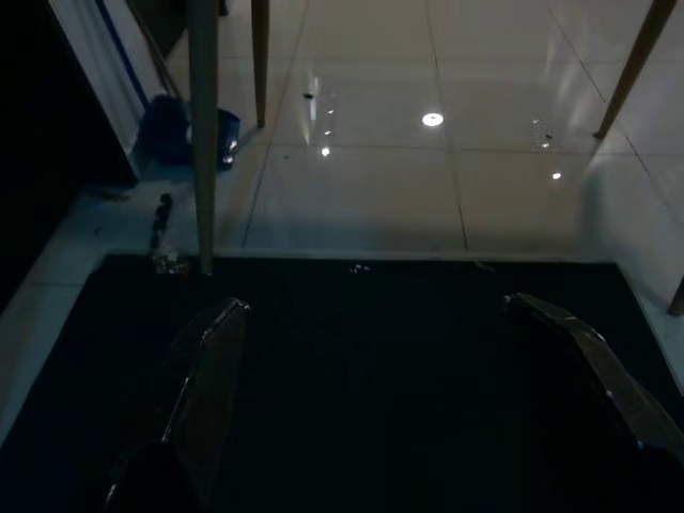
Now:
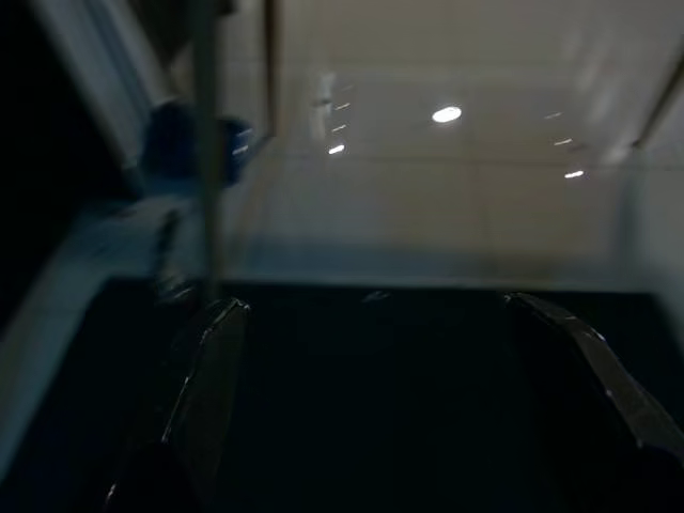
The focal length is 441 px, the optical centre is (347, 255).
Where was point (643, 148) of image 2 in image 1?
[602, 137]
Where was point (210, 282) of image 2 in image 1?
[203, 258]
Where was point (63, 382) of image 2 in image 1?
[64, 347]
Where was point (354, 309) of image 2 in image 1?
[338, 280]
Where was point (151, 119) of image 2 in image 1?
[144, 110]
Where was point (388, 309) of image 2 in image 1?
[370, 280]
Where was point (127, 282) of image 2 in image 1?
[124, 258]
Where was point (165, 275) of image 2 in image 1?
[160, 252]
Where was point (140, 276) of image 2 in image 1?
[137, 252]
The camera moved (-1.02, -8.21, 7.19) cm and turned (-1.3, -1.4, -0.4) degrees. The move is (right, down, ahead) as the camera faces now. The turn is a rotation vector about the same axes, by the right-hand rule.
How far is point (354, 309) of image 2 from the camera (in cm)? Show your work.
In image 1: (338, 280)
Lens distortion: small
Corrected for the turn = (338, 280) rotated by (1.3, 1.4, 0.4) degrees = (349, 270)
Disparity in y = 270 − 309 = -39 px
Pixels from centre = 270 − 255 = 15 px
Depth = (focal length × move down − pixels from centre × move ahead) / disparity = (441 × (-8.21) − 15 × 7.19) / (-39) = (-3620.61 − 107.85) / (-39) = -3728.46 / (-39) = 95.6 cm
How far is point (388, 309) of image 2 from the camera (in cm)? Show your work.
In image 1: (370, 280)
Lens distortion: small
Corrected for the turn = (370, 280) rotated by (1.3, 1.4, 0.4) degrees = (381, 270)
Disparity in y = 270 − 309 = -39 px
Pixels from centre = 270 − 255 = 15 px
Depth = (focal length × move down − pixels from centre × move ahead) / disparity = (441 × (-8.21) − 15 × 7.19) / (-39) = (-3620.61 − 107.85) / (-39) = -3728.46 / (-39) = 95.6 cm
